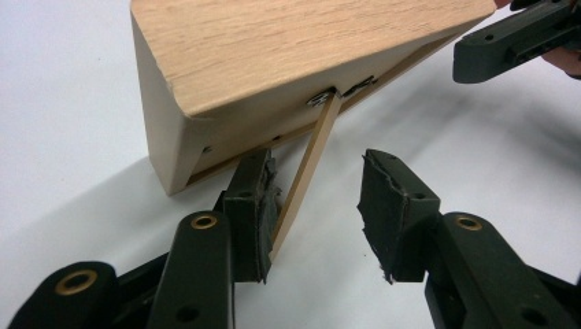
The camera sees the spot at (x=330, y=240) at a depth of 17 cm.
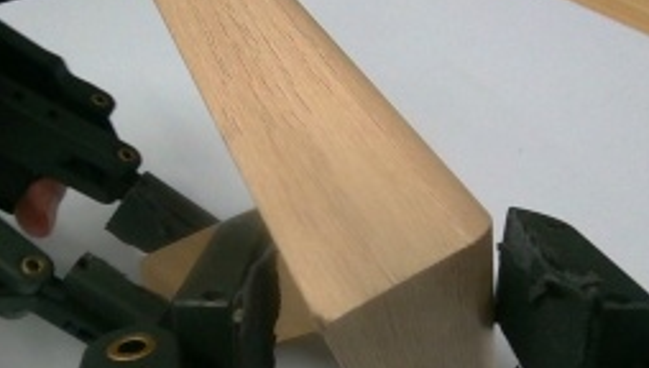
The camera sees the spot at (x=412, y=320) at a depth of 8 cm.
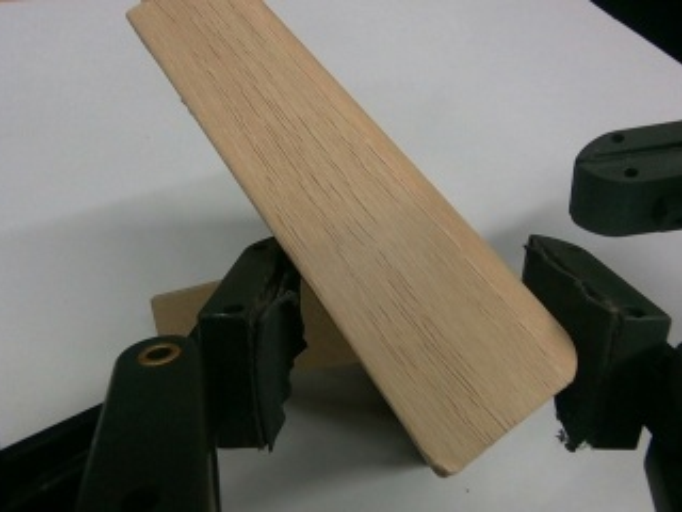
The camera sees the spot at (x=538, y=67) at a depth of 36 cm.
